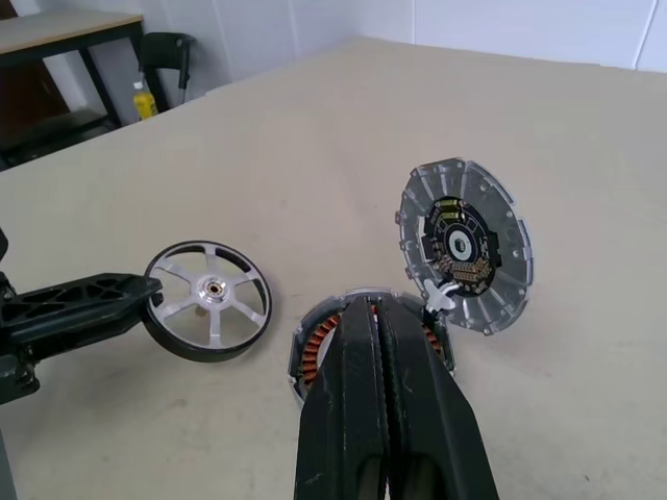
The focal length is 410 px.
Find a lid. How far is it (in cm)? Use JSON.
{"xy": [466, 249], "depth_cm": 20.8}
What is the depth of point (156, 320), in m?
0.232
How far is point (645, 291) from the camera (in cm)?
24.8
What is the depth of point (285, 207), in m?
0.387
